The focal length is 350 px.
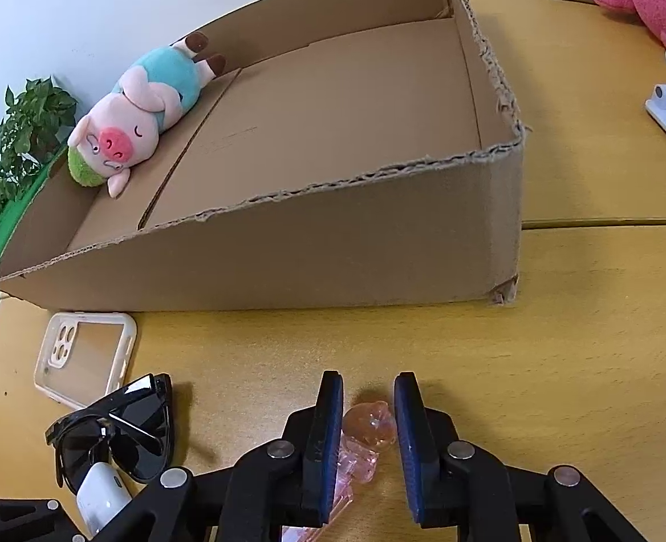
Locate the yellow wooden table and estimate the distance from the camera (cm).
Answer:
(626, 353), 10.1 cm

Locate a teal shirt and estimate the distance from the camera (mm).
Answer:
[170,70], 297 mm

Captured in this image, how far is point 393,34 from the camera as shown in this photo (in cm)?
29.0

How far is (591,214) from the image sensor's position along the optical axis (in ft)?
0.453

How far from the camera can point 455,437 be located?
3.15 inches

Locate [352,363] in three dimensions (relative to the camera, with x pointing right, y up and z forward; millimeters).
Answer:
(8, -40, 147)

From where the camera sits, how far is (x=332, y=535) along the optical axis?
0.359 ft

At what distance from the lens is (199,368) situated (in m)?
0.175

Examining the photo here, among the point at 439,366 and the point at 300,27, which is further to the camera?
the point at 300,27

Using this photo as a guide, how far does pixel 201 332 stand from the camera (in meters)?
0.188

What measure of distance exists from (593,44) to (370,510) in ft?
1.293

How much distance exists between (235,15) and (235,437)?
424mm

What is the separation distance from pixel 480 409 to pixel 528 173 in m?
0.128

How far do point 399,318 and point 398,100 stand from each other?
0.157 metres

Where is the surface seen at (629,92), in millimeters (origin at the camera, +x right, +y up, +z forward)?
(217, 140, 164)

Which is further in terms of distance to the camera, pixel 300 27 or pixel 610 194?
pixel 300 27

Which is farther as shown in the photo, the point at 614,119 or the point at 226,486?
the point at 614,119

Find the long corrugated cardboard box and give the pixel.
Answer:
(324, 245)

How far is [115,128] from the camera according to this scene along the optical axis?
0.273m

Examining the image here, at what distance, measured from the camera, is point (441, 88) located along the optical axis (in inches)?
8.35
